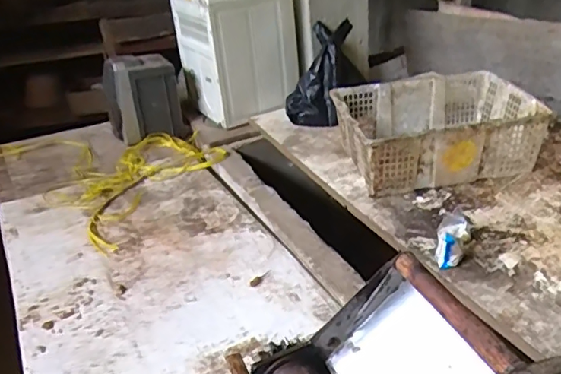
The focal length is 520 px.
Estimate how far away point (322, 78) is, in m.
1.599
